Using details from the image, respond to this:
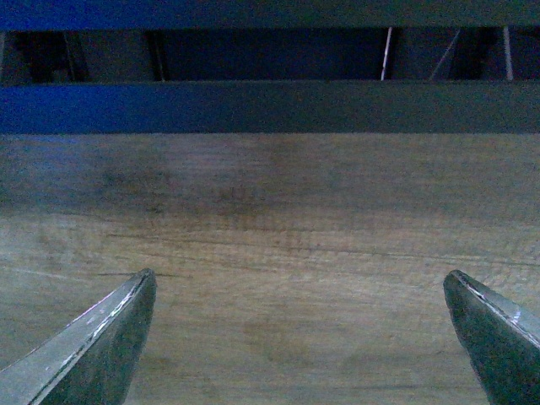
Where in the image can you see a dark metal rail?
(270, 109)

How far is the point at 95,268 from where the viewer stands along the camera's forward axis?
237mm

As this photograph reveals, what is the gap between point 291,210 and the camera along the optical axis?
0.676ft

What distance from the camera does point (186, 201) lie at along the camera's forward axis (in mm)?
208

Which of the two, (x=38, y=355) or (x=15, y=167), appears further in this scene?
(x=15, y=167)

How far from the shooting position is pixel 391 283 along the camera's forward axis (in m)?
0.23

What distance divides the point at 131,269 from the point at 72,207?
5.7 cm

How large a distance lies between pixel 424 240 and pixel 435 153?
5.8 centimetres

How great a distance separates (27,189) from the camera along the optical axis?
21.0 cm

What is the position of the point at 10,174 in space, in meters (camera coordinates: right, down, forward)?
(-0.160, -0.020, 0.205)

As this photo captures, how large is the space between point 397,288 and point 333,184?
0.09 m

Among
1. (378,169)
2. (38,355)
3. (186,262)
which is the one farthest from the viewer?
(186,262)

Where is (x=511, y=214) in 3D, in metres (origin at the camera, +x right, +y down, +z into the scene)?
(0.147, 0.005, 0.202)

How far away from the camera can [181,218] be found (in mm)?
214

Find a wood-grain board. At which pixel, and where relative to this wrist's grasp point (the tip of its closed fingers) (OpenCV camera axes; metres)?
(288, 236), offset (0.004, -0.003, 0.115)

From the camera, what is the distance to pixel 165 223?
0.709ft

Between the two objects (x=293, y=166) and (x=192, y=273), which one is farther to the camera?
(x=192, y=273)

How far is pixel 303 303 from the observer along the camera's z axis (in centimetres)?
24.2

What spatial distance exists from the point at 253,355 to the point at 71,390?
8.89 inches
